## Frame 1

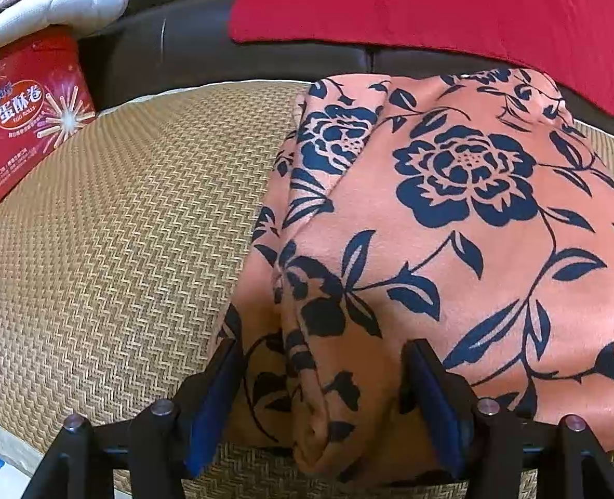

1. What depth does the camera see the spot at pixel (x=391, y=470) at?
9.1 cm
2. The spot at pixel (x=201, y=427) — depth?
7.2 cm
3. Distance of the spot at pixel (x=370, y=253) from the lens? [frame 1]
13.2 cm
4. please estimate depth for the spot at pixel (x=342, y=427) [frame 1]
9.4 cm
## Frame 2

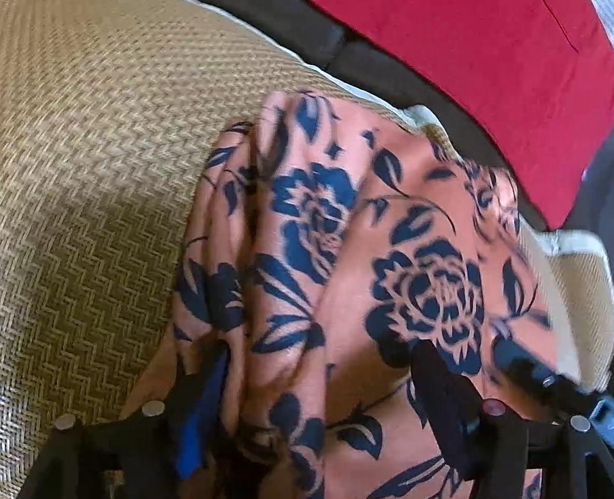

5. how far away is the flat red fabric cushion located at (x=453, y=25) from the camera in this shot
34.3 cm
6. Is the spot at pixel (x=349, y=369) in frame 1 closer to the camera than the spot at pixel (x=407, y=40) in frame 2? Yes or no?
Yes
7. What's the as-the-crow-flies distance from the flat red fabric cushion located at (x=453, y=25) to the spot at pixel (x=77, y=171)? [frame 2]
48.6 cm
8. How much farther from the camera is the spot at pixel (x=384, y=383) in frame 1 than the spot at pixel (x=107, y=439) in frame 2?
4.6 cm
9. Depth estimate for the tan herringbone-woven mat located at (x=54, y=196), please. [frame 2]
11.6 cm
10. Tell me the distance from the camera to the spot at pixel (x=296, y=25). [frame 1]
38.4 cm
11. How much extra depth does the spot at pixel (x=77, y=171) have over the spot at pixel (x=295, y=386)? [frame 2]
4.9 cm
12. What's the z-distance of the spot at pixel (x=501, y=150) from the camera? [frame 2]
46.3 cm
